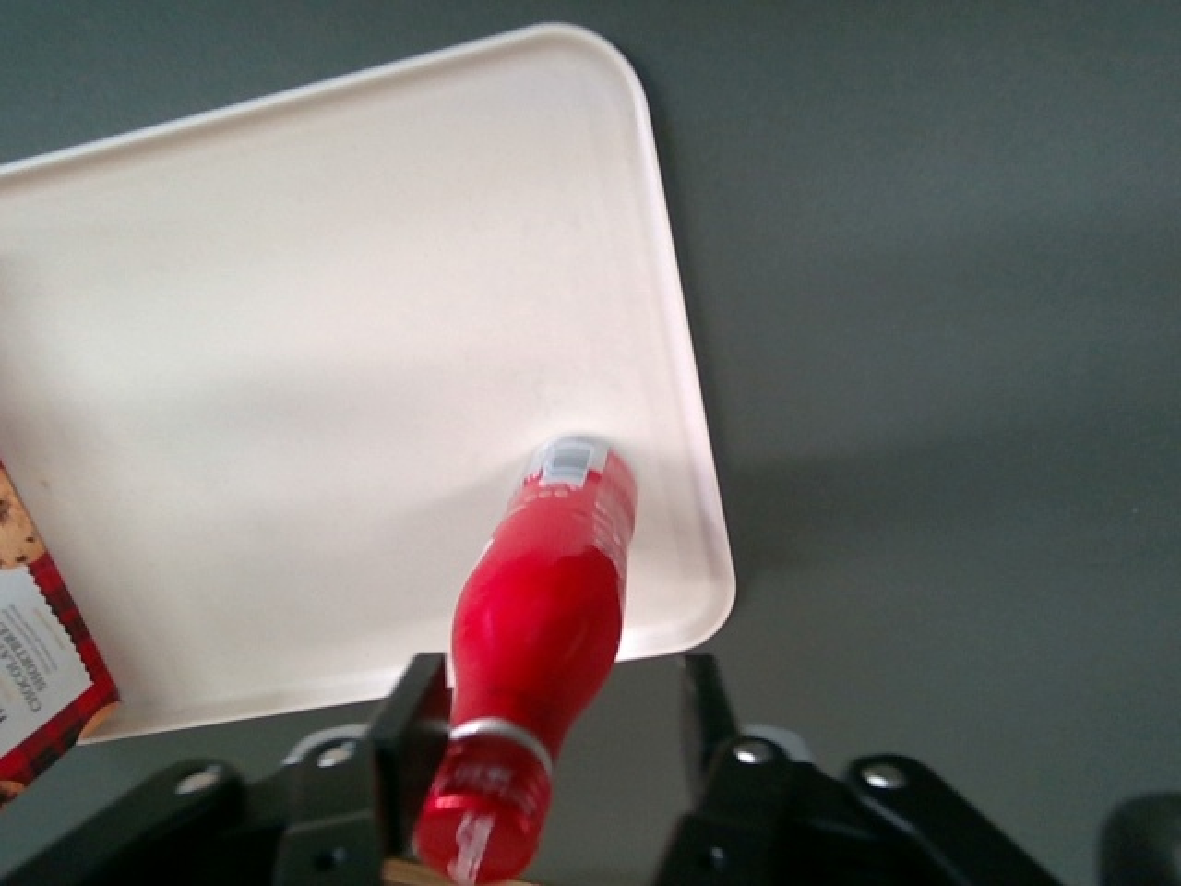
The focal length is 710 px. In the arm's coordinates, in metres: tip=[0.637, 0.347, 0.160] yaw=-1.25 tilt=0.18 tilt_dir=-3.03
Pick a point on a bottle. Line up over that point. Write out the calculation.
Bottle: pixel (545, 621)
Where the gripper would land: (559, 653)
Offset right in the image ≈ -0.004 m
Offset up in the image ≈ 0.003 m
Image right, in the arm's axes = (cos(yaw), sin(yaw)) = (cos(-1.25), sin(-1.25)) = (0.315, -0.949)
Image up, in the arm's axes = (-sin(yaw), cos(yaw)) = (0.949, 0.315)
Move = offset right · image right + offset up · image up = -0.004 · (0.315, -0.949) + 0.003 · (0.949, 0.315) = (0.002, 0.005) m
Goal = tip + move = (0.637, 0.347) + (0.002, 0.005) = (0.639, 0.352) m
Length of the move = √(0.002² + 0.005²) = 0.005 m
Already lined up (within 0.02 m)? 0.005 < 0.02, so yes
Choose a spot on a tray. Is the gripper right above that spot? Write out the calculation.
Tray: pixel (334, 314)
Where the gripper would land: (559, 653)
Offset right in the image ≈ -0.107 m
Offset up in the image ≈ 0.063 m
Image right, in the arm's axes = (cos(yaw), sin(yaw)) = (cos(-1.25), sin(-1.25)) = (0.315, -0.949)
Image up, in the arm's axes = (-sin(yaw), cos(yaw)) = (0.949, 0.315)
Move = offset right · image right + offset up · image up = -0.107 · (0.315, -0.949) + 0.063 · (0.949, 0.315) = (0.026, 0.121) m
Goal = tip + move = (0.637, 0.347) + (0.026, 0.121) = (0.663, 0.468) m
Length of the move = √(0.026² + 0.121²) = 0.124 m
Lined up (within 0.02 m)? 0.124 ≥ 0.02, so no
